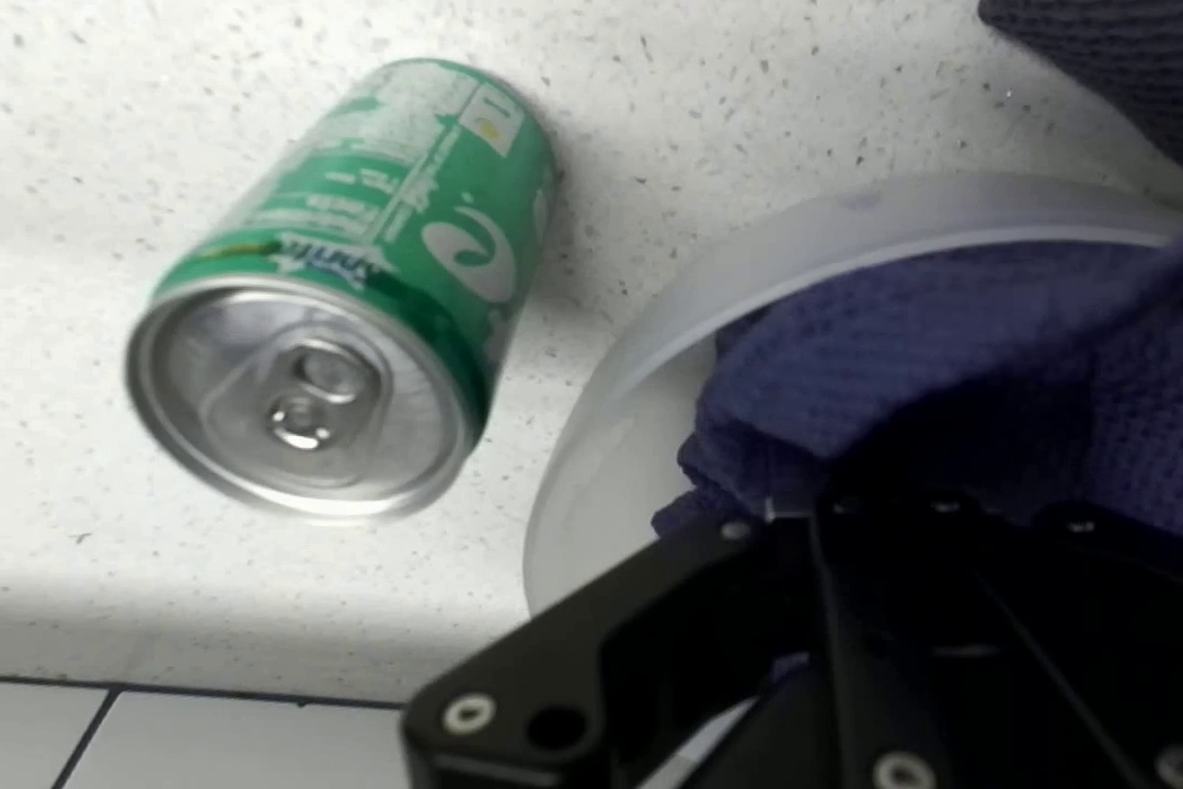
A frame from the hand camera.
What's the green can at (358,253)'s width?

I'd say 55 mm.

